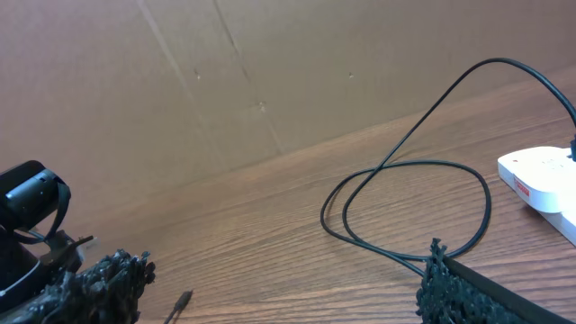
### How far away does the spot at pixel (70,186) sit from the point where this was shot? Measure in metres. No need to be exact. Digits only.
0.79

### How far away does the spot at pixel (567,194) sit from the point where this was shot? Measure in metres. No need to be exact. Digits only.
0.24

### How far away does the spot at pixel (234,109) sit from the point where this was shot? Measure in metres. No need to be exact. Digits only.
0.63

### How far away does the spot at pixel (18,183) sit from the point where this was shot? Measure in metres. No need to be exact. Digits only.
0.34

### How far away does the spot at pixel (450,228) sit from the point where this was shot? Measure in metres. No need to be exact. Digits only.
0.31

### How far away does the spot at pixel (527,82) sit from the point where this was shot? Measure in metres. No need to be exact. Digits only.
0.51

